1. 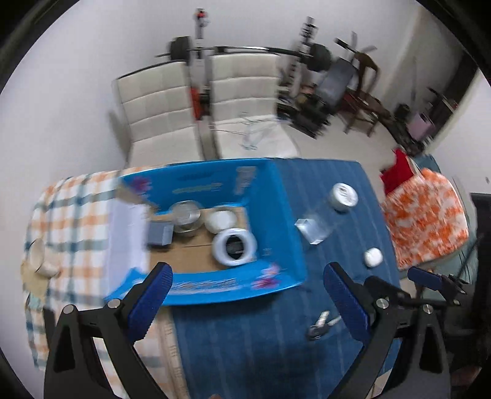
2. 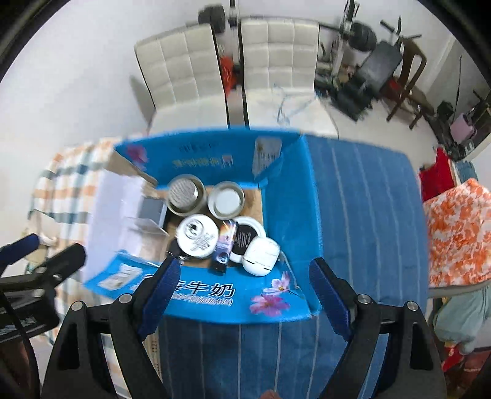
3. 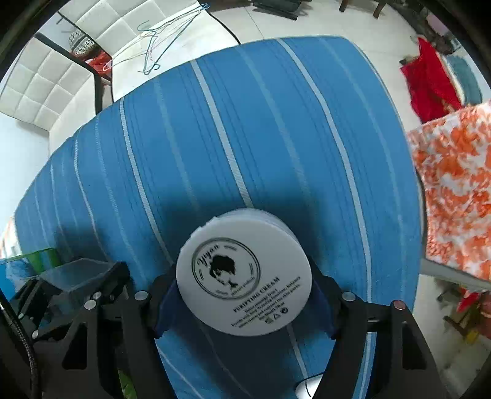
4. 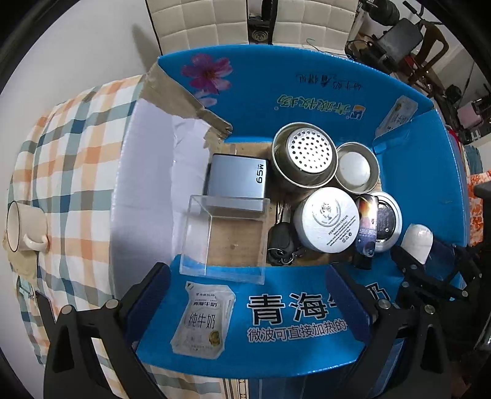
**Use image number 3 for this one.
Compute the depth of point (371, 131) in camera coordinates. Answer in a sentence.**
The camera sees point (371, 131) at a depth of 4 in.

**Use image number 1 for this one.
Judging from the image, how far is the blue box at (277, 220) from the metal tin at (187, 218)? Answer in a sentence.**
The real-world distance between the blue box at (277, 220) and the metal tin at (187, 218) is approximately 7 in.

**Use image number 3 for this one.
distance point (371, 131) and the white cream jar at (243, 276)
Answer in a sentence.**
The distance separating point (371, 131) and the white cream jar at (243, 276) is roughly 5 in.

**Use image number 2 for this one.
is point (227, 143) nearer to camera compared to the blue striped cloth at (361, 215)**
Yes

